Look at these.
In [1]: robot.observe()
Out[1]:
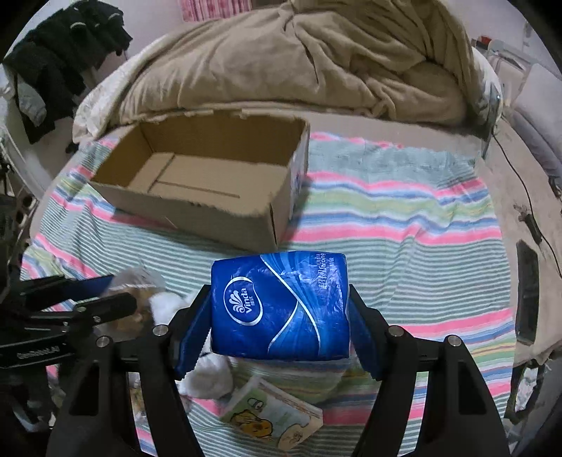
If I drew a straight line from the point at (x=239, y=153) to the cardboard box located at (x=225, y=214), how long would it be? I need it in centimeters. 13.3 cm or so.
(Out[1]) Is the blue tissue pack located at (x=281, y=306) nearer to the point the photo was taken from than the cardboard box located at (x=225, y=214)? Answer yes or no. Yes
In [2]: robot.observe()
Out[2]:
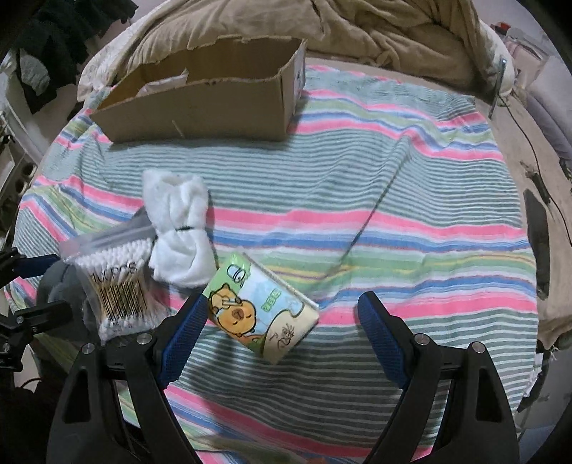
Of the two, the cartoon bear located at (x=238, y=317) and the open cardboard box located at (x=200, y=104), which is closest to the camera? The cartoon bear is nearer.
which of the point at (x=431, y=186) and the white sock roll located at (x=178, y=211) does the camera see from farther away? It would be the point at (x=431, y=186).
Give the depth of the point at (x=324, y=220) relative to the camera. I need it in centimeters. It's 15.1 cm away.
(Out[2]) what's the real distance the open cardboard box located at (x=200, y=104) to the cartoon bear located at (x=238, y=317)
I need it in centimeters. Approximately 16.7 cm.
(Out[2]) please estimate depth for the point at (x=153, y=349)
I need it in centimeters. The camera is 6.6 cm from the point at (x=153, y=349).
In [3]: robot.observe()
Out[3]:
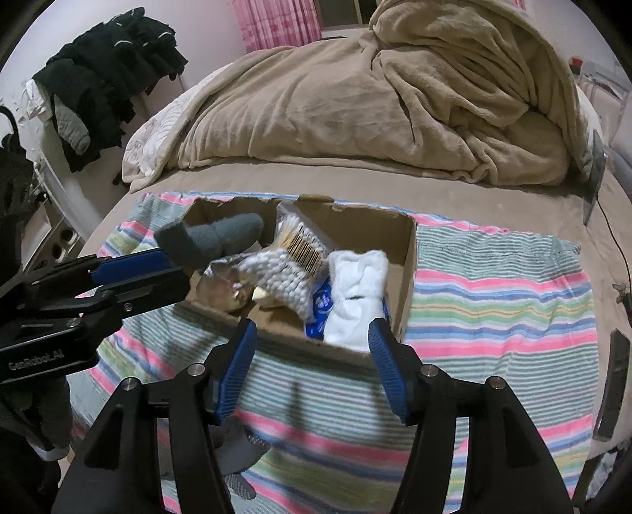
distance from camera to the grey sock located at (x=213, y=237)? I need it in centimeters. 21.8 cm, roughly.
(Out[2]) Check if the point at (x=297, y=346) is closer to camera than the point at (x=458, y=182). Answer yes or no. Yes
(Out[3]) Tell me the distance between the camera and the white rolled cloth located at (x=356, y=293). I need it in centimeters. It's about 17.6 cm away.
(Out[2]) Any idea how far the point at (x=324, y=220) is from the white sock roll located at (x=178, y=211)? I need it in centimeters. approx 10.3 cm
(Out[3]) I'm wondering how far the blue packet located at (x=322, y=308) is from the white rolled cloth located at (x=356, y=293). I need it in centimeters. I'd say 3.7 cm.
